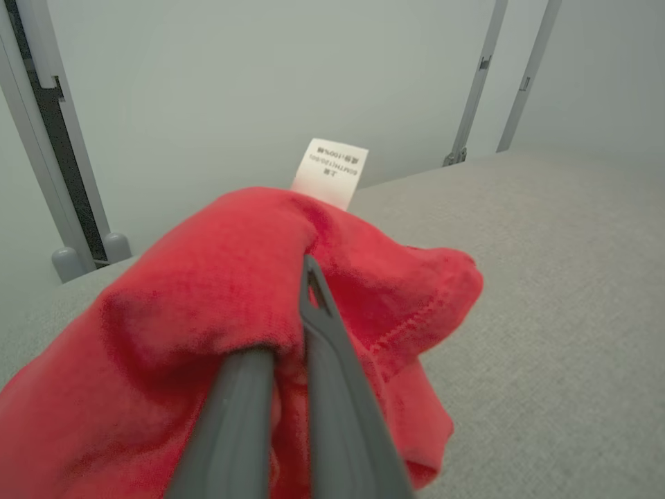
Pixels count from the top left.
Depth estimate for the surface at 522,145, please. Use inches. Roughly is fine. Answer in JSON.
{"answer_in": 40}
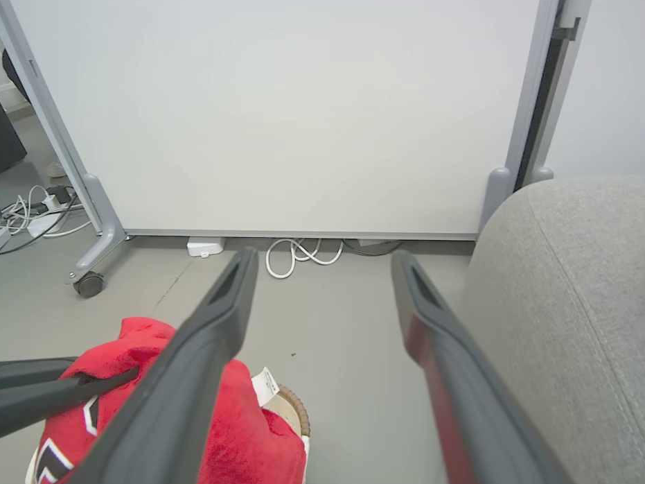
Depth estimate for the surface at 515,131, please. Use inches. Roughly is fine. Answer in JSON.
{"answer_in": 25}
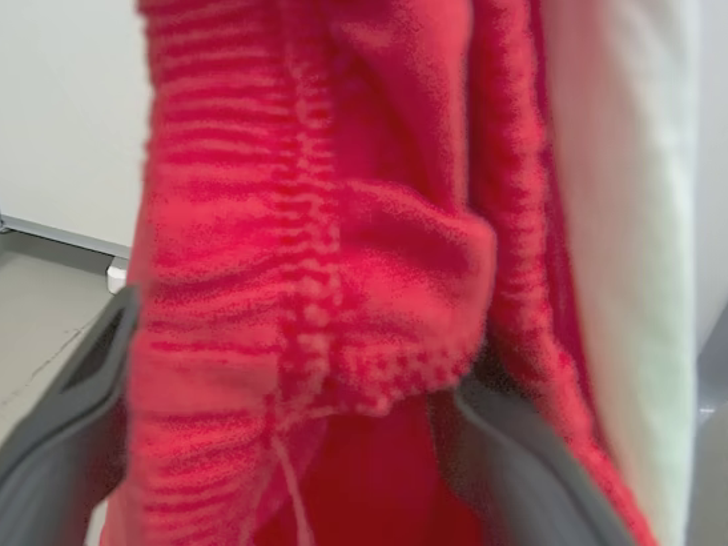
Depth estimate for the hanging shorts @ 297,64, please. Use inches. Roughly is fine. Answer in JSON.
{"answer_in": 3}
